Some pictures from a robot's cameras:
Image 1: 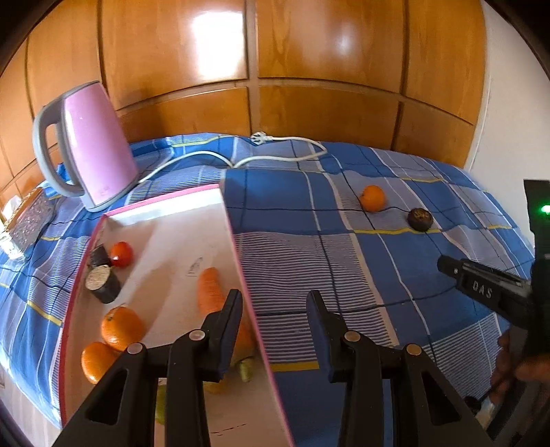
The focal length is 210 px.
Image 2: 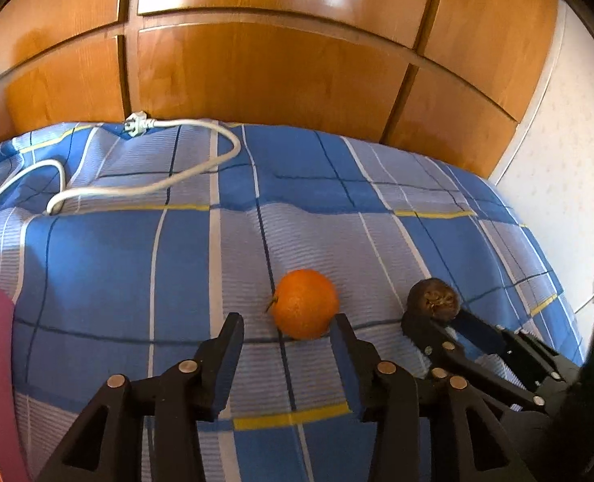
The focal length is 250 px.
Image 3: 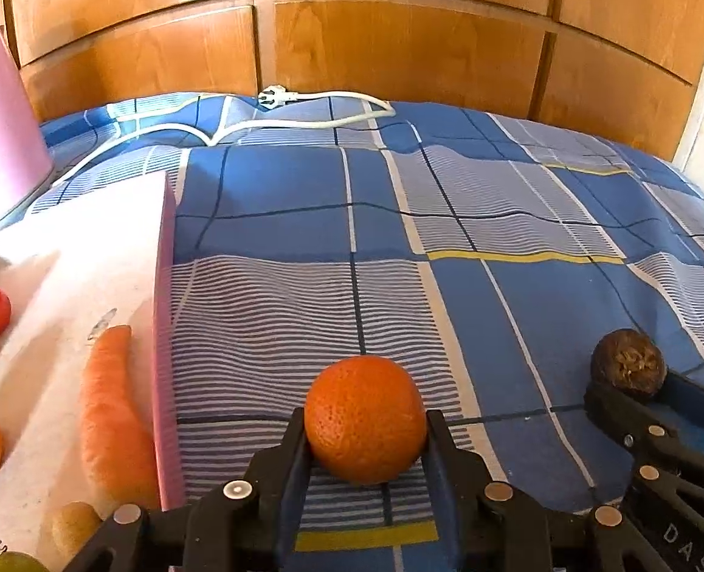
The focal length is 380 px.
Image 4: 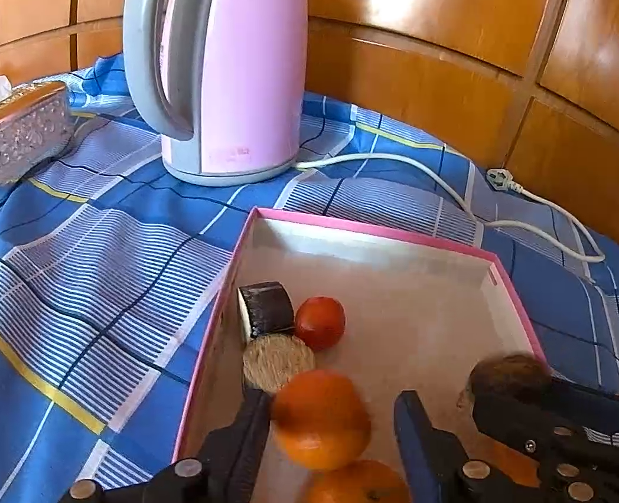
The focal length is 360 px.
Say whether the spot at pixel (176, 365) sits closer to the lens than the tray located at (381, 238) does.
Yes.
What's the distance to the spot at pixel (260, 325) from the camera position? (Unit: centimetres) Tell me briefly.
Roughly 17.0 cm from the viewpoint.
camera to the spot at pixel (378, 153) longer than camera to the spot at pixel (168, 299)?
Yes.
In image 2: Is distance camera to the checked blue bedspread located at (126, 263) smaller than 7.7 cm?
No.
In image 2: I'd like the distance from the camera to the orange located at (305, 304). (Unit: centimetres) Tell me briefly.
Maybe 12.2 cm.
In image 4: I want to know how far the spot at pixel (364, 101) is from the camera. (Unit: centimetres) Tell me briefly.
The depth is 46.7 cm.
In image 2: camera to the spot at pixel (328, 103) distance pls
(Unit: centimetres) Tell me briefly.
Around 31.1 cm.
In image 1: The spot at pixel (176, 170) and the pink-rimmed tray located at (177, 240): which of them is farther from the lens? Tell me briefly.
That's the spot at pixel (176, 170).
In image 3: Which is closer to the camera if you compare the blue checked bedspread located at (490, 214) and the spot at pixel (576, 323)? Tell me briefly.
Looks like the spot at pixel (576, 323).
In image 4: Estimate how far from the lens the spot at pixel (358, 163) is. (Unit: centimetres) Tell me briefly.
Close to 39.4 cm.
